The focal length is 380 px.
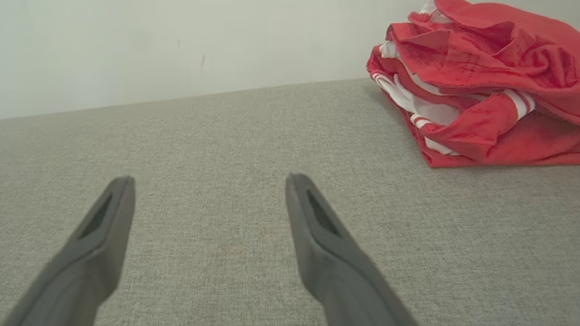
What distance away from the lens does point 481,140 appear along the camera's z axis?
0.266m

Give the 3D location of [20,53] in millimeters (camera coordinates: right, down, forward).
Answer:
(-450, -187, 574)

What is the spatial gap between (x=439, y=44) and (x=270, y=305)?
0.217 m

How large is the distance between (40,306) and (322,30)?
59.8 cm

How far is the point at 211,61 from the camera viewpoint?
24.12 inches

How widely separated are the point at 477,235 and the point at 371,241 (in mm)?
60

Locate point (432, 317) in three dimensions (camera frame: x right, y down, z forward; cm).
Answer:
(6.8, 7.5, 19.5)

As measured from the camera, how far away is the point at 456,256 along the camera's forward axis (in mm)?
224

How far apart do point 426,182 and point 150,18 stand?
0.489m

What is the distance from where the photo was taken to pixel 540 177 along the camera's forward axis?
27.8cm

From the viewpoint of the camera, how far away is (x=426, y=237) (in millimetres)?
237

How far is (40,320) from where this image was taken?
0.190 feet

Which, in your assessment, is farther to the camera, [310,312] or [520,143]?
[520,143]

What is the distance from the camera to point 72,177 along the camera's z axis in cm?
30.1

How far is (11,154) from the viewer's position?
34.4cm

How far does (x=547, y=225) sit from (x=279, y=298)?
16.2 centimetres

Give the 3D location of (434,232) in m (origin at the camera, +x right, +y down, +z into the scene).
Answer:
(0.083, 0.041, 0.239)

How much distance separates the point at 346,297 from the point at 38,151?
0.376m

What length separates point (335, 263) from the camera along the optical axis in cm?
8.6

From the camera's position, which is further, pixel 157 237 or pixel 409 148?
pixel 409 148

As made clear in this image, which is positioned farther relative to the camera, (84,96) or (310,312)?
(84,96)

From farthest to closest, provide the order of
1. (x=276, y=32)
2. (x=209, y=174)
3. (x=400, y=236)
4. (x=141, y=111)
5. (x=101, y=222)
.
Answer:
(x=276, y=32) → (x=141, y=111) → (x=209, y=174) → (x=400, y=236) → (x=101, y=222)

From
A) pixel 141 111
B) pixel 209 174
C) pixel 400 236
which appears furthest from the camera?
pixel 141 111
